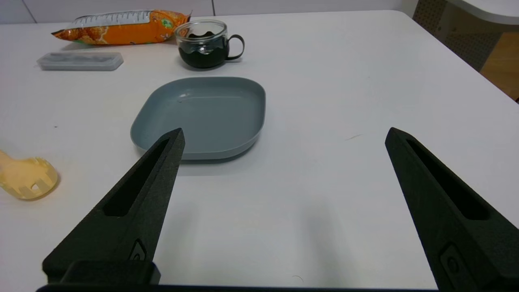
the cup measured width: 3.4 inches
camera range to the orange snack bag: 17.5 inches
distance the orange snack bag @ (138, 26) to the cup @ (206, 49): 6.8 inches
